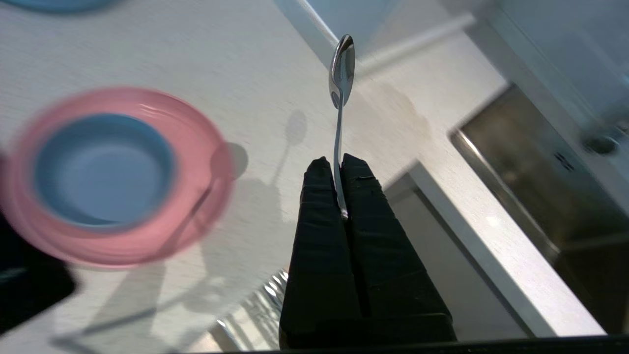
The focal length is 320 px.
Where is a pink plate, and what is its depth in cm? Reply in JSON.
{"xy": [123, 248], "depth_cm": 31.0}
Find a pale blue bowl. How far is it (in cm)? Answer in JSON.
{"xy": [103, 167], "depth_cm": 32.8}
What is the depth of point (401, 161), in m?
0.510
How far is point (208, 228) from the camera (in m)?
0.349
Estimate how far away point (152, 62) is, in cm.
40.2
